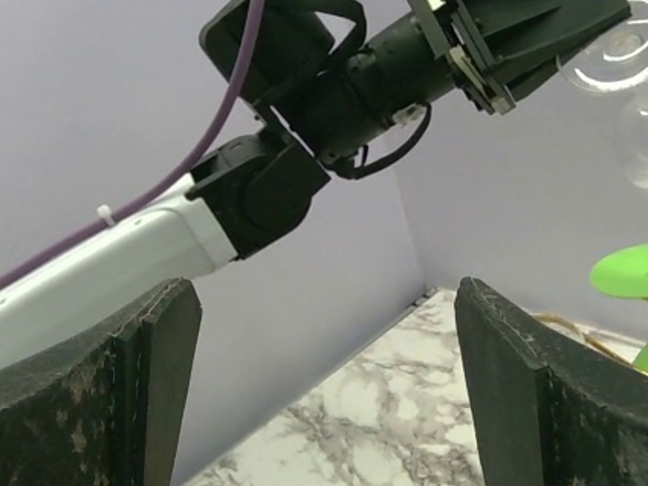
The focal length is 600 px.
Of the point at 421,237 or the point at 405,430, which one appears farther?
the point at 421,237

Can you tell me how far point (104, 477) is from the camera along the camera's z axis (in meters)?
0.096

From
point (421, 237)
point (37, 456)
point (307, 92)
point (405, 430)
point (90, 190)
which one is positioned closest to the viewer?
point (37, 456)

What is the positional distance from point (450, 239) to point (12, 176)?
667mm

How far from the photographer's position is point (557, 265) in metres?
0.870

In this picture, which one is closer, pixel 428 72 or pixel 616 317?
pixel 428 72

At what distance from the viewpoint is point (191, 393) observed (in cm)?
87.7

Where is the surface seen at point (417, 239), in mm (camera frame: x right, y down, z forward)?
(173, -8, 1096)

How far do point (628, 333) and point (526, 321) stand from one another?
2.715 ft

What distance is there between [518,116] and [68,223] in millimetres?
590

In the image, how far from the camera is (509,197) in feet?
2.858

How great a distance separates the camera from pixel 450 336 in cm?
95.4

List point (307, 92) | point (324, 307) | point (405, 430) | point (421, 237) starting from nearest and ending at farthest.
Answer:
point (307, 92), point (405, 430), point (324, 307), point (421, 237)

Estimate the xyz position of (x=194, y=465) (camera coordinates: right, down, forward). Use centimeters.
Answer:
(-18.9, 32.6, 90.0)

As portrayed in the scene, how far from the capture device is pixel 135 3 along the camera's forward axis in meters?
0.736

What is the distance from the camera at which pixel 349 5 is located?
1.184ft

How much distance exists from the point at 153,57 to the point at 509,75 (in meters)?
0.553

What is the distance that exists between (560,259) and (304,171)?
0.599m

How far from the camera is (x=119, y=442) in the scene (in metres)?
0.101

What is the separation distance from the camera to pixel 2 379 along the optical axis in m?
0.089

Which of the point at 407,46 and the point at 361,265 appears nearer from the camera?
the point at 407,46

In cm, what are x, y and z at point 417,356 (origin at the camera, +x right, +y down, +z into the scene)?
(14.6, 17.6, 93.5)

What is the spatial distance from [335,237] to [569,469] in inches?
36.25
